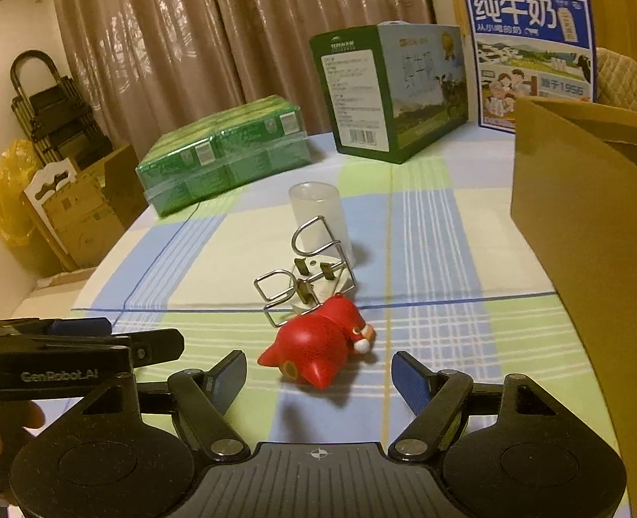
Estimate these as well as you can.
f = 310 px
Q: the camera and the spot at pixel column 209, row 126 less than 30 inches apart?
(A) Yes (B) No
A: A
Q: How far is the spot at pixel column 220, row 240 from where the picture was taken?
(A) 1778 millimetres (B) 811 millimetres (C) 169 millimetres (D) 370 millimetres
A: D
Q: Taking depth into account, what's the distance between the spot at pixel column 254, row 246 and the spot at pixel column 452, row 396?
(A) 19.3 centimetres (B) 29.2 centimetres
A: B
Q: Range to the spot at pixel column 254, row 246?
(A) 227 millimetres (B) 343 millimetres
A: B
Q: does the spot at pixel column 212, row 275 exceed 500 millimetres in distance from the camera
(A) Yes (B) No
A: B
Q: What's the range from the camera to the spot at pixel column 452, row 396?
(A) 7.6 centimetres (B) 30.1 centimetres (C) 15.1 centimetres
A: A
